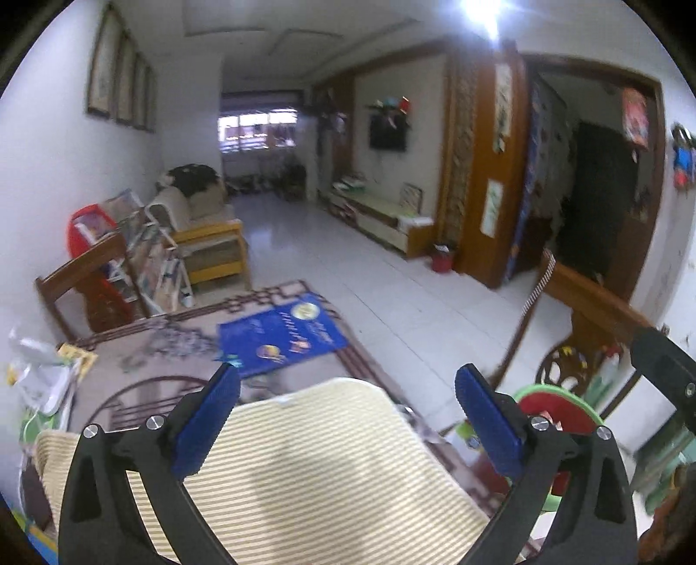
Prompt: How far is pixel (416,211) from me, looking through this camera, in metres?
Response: Seen from the camera, pixel (416,211) lies at a depth of 2.87 m.

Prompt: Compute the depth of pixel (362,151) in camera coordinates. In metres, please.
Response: The range from the camera to pixel (362,151) is 3.51 m.

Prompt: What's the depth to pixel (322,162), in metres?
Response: The photo places pixel (322,162) at a depth of 4.58 m.

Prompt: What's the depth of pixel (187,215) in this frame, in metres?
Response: The camera is separated from pixel (187,215) by 2.52 m.

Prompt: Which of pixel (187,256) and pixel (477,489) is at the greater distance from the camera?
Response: Of pixel (187,256) and pixel (477,489), the camera is farther from pixel (187,256).

